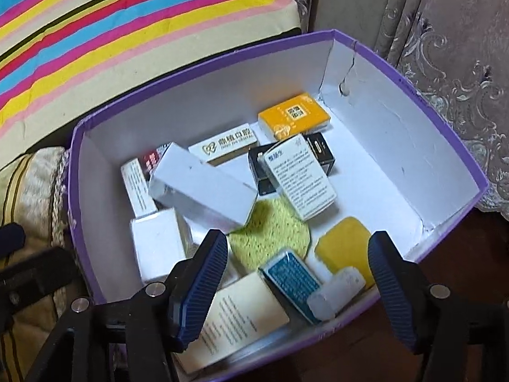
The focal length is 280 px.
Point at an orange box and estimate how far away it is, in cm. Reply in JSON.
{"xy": [297, 115], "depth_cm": 33.5}
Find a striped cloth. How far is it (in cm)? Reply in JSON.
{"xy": [131, 2], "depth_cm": 35.9}
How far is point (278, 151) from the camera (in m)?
0.239
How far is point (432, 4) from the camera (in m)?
0.673
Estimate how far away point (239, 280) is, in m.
0.208
